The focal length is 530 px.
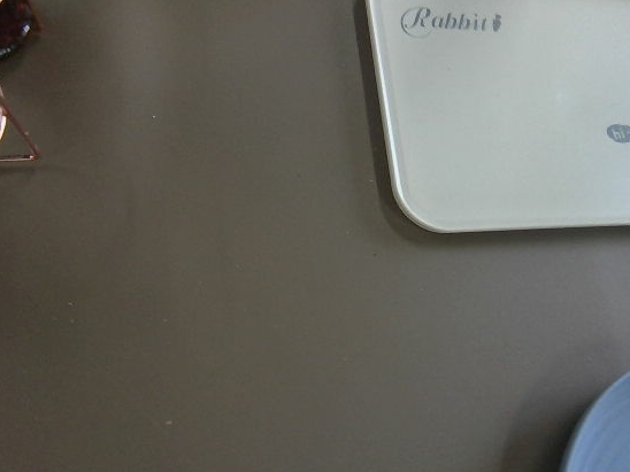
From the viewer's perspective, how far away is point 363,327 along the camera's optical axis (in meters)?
0.338

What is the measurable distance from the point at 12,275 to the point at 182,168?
115 millimetres

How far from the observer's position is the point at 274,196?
0.350 m

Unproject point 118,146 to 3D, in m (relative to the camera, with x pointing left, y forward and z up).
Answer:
(0.124, 0.340, 0.057)

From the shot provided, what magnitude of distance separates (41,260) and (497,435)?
0.295 metres

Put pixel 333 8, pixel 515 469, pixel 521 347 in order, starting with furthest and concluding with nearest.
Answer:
pixel 333 8
pixel 521 347
pixel 515 469

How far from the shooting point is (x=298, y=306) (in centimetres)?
33.4

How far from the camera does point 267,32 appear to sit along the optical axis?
38.3 centimetres

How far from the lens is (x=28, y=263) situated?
0.311 metres

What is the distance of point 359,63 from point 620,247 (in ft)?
0.775

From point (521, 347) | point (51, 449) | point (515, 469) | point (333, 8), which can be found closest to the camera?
point (51, 449)

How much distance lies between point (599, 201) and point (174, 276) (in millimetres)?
311

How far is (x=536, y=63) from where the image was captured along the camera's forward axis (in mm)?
421

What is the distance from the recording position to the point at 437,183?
0.375 metres

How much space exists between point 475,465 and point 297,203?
0.198 metres

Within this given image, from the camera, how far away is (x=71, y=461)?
0.947 feet

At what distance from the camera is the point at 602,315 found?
14.67 inches

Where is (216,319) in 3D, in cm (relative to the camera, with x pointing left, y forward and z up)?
(5.9, 32.2, -5.0)

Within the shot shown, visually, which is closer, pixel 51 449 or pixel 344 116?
pixel 51 449

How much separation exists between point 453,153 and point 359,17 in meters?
0.126

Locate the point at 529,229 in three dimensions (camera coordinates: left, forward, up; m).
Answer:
(-0.153, 0.377, 0.005)

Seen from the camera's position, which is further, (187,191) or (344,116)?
(344,116)
